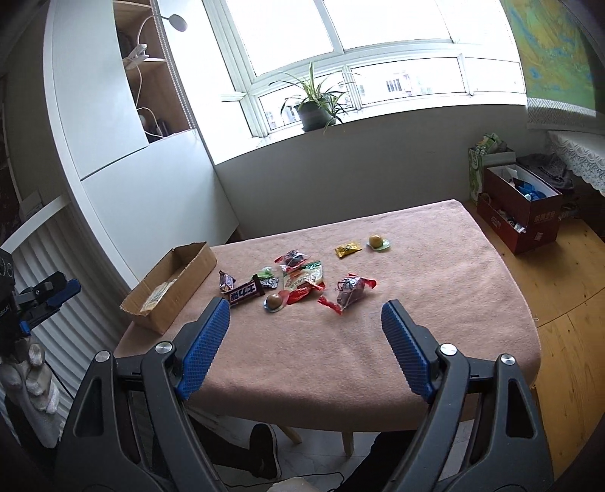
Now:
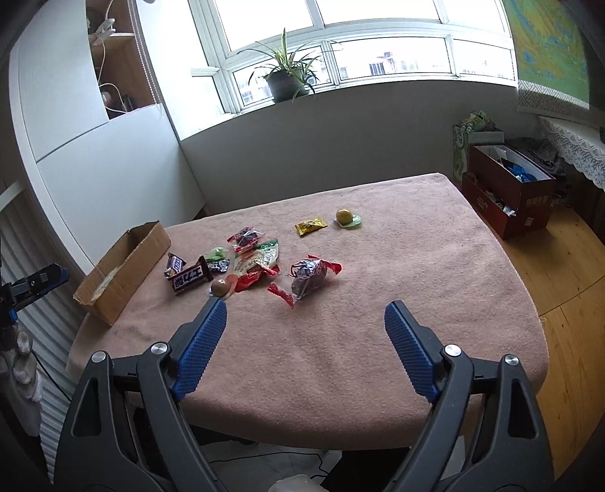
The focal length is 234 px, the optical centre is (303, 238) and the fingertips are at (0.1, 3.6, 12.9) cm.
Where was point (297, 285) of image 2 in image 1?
[342, 297]
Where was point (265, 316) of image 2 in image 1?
[316, 322]
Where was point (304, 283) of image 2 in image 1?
[348, 296]
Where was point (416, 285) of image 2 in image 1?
[434, 295]
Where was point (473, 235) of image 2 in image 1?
[481, 254]
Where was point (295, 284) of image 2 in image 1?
[340, 296]
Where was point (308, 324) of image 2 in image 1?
[352, 327]
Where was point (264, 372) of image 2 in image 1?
[318, 365]
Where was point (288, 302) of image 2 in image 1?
[336, 311]
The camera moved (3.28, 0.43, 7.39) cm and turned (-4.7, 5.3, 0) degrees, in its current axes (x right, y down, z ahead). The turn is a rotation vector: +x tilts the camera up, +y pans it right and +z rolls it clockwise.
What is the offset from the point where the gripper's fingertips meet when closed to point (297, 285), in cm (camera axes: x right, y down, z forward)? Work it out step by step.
In image 1: (342, 297)
Lens distortion: too large to triangulate
Depth by eye: about 25.8 cm
Right of the camera = (x - centre x) * depth / focal length = (297 - 303) * 25.8 / 234 = -0.7 cm
Down from the camera = (y - centre y) * depth / focal length = (285 - 238) * 25.8 / 234 = 5.2 cm
From the fingertips = (right, down, depth) - fingertips = (-0.7, 5.2, 25.8) - (0.1, 3.6, 12.9) = (-0.8, 1.6, 12.9) cm
Between the fingers? no
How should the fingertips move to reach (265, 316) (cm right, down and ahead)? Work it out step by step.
In image 1: (316, 322)
Lens distortion: too large to triangulate
Depth by eye: about 26.3 cm
Right of the camera: about -4.6 cm
Down from the camera: about 9.2 cm
From the fingertips = (right, down, depth) - fingertips = (-4.6, 9.2, 26.3) - (0.1, 3.6, 12.9) = (-4.7, 5.6, 13.4) cm
Between the fingers? no
